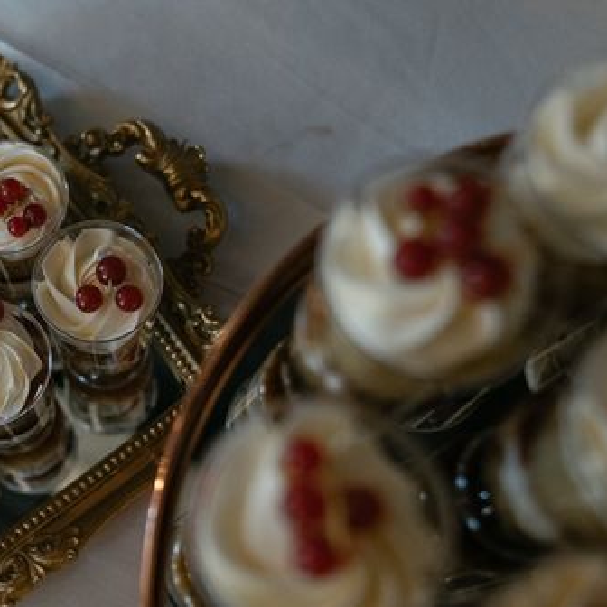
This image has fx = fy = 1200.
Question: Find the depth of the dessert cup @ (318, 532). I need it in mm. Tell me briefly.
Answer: Close to 220 mm.

